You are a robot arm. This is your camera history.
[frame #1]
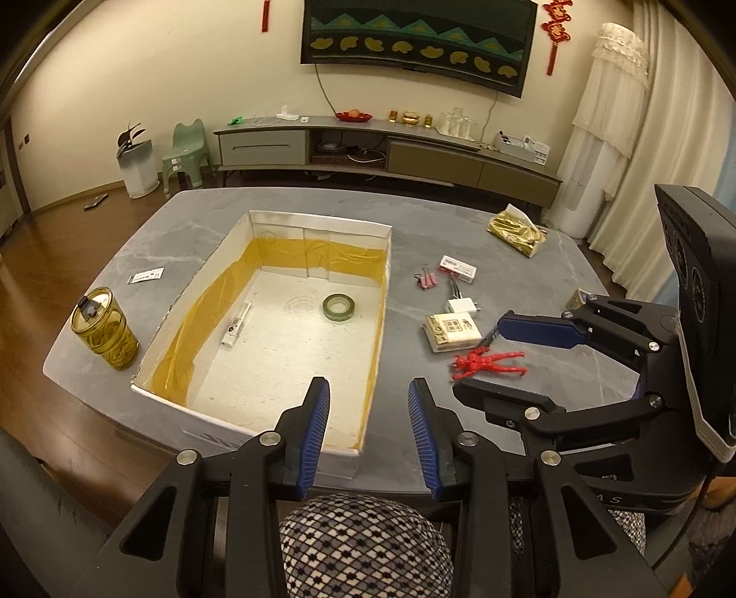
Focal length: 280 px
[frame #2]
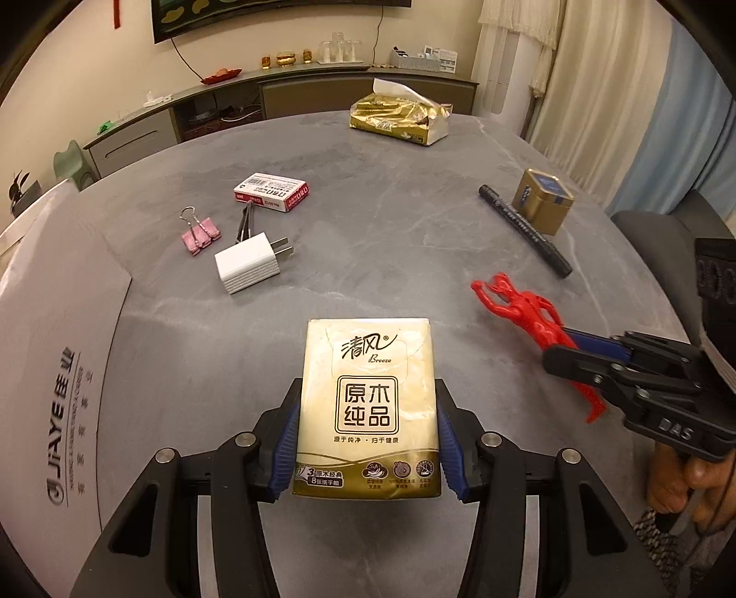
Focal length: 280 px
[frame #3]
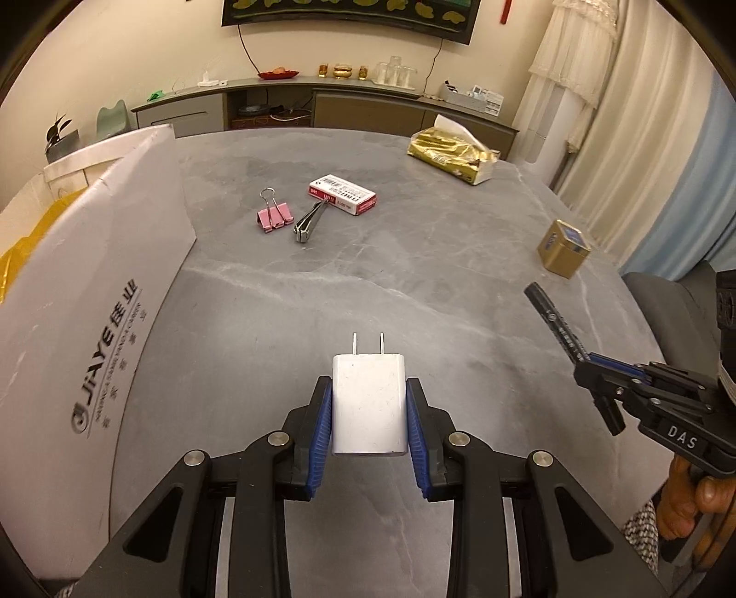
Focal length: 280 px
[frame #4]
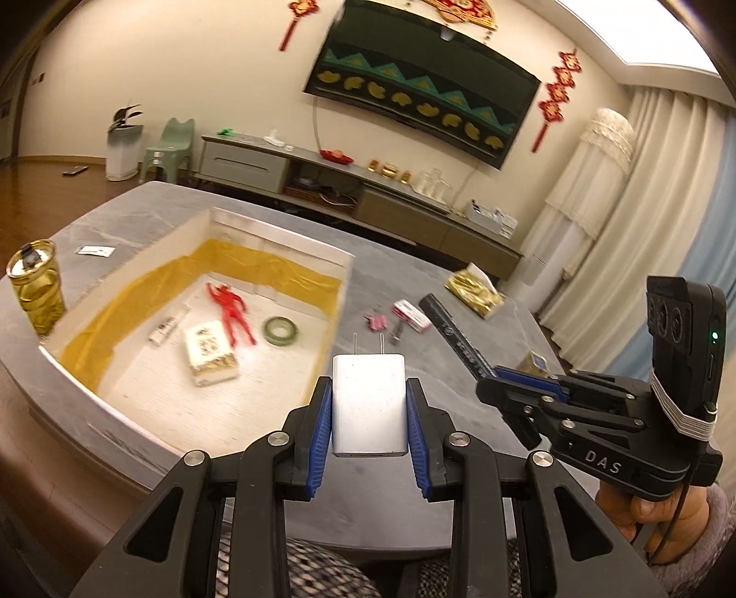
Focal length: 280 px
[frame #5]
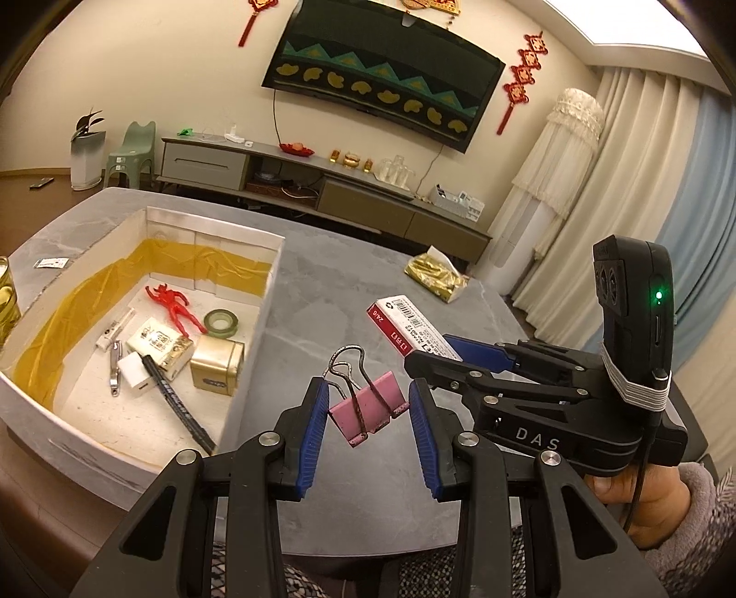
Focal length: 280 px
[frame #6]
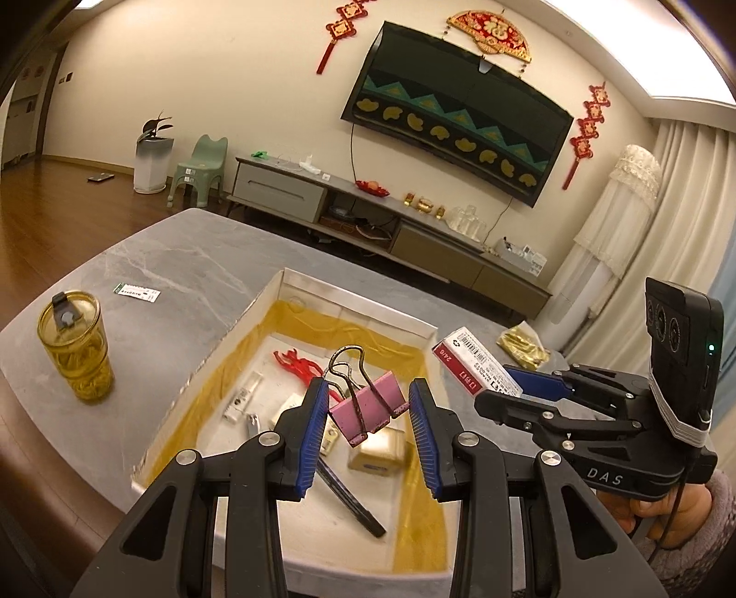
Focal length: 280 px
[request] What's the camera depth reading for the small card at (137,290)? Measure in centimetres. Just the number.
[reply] 36.5
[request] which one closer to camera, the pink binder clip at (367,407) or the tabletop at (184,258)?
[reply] pink binder clip
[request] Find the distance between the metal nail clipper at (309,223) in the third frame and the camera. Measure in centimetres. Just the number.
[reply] 25.3
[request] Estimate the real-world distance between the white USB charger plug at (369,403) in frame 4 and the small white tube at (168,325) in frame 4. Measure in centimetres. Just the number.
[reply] 32.0
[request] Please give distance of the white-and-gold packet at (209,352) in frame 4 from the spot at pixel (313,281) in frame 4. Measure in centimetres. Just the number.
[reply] 17.7
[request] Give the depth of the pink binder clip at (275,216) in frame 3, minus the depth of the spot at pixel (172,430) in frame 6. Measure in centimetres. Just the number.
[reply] 9.0
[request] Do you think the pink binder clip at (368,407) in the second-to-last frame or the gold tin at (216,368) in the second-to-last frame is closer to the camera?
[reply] pink binder clip
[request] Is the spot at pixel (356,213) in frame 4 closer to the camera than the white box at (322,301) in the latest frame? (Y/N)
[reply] N
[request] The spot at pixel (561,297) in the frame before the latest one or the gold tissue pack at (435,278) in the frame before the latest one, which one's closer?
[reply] gold tissue pack at (435,278) in the frame before the latest one
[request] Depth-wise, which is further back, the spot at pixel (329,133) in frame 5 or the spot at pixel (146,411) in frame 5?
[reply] spot at pixel (329,133) in frame 5
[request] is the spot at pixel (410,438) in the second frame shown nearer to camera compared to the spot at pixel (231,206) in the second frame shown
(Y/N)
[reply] Y
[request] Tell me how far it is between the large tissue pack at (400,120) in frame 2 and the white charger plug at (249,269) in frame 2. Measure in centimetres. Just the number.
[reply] 31.6
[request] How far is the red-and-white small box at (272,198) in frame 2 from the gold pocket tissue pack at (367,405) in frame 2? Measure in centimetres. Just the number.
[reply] 21.3
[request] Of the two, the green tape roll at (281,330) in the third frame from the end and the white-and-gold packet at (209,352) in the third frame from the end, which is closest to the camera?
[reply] white-and-gold packet
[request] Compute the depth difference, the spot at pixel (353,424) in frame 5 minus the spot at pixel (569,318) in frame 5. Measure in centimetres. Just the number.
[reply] -146.1
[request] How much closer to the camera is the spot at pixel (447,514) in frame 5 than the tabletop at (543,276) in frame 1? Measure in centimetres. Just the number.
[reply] 30.4
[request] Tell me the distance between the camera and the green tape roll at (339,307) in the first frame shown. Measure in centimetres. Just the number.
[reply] 43.3
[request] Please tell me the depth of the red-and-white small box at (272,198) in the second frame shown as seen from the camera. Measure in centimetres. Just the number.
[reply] 23.5
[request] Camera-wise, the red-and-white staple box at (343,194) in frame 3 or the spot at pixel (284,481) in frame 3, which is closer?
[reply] spot at pixel (284,481) in frame 3
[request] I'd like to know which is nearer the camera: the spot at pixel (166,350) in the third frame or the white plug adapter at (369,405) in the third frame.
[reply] white plug adapter at (369,405) in the third frame
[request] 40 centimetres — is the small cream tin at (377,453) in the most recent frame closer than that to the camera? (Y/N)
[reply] Y
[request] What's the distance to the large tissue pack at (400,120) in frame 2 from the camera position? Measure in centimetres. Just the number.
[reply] 33.5
